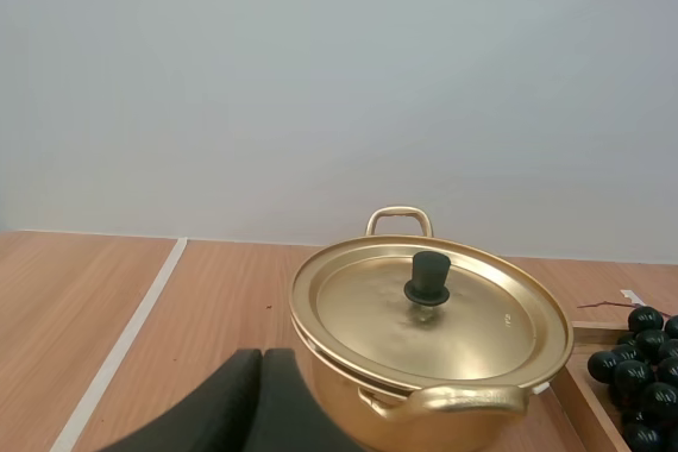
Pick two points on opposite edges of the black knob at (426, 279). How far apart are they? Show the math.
True size ≈ 3.3 cm
Edges: (425, 304), (428, 251)
Size in pixels = √((428 - 425)² + (304 - 251)²) = 53 px
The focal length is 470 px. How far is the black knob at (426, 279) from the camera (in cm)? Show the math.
Distance = focal length · true size / size in pixels = 470 · 3.3 / 53 = 29.3 cm
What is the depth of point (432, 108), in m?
0.428
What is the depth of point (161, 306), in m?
0.398
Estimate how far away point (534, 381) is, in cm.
23.0
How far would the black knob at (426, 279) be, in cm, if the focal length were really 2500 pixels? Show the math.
Distance = focal length · true size / size in pixels = 2500 · 3.3 / 53 = 155.7 cm
